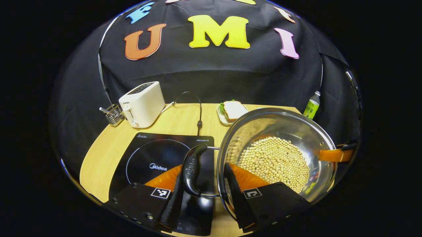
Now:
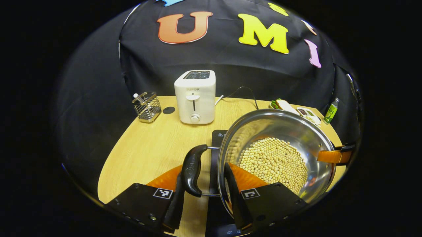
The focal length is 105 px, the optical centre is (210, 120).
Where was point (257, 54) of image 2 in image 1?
[211, 55]
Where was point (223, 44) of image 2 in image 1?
[174, 53]
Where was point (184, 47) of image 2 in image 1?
[144, 62]
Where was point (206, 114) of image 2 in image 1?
[142, 120]
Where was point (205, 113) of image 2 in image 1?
[142, 119]
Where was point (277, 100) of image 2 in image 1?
[227, 102]
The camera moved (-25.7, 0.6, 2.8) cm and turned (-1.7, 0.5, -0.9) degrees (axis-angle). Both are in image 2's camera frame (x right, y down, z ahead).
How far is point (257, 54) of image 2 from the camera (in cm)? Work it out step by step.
Same point in image 1: (211, 55)
Lens distortion: too large to triangulate
Depth ≈ 41.6 cm
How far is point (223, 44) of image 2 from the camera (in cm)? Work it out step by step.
Same point in image 1: (174, 53)
Lens distortion: too large to triangulate
Depth ≈ 39.2 cm
